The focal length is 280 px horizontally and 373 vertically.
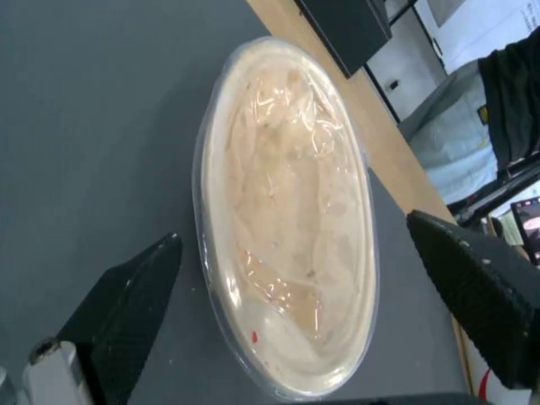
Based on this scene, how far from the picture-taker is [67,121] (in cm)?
14.3

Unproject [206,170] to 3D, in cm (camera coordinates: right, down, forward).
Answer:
(-2.8, -1.1, 12.1)

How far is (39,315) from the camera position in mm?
111

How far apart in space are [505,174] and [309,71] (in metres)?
1.22

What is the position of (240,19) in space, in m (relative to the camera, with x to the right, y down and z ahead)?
(-0.032, -0.154, 0.303)

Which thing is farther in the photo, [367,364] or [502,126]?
[502,126]

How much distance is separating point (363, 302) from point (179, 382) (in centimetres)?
11.7

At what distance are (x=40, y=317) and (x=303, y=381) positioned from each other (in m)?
0.11

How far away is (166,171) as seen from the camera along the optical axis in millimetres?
175

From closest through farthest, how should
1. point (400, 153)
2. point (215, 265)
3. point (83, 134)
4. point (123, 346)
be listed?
point (123, 346), point (215, 265), point (83, 134), point (400, 153)

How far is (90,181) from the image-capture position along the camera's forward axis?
14.1 centimetres

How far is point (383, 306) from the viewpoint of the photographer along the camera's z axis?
1.061ft

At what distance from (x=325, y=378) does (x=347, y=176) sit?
0.459 ft

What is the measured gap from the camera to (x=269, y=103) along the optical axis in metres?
0.20

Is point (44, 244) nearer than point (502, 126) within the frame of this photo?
Yes

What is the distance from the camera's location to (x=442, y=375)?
381mm

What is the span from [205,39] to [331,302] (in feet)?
0.66

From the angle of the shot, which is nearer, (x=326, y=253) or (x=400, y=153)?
(x=326, y=253)

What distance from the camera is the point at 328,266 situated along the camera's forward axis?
0.20 metres

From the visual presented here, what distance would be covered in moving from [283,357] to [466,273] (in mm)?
75

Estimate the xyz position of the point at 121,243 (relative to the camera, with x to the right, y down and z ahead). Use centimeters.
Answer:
(-7.7, 1.5, 14.3)

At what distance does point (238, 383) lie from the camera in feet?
0.54

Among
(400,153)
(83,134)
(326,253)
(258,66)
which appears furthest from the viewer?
(400,153)
